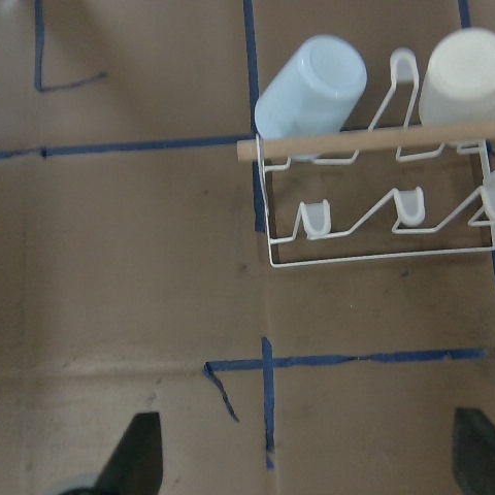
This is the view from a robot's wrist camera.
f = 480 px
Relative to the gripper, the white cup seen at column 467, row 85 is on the right.
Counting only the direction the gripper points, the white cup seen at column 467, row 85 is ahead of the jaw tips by 0.215 m.
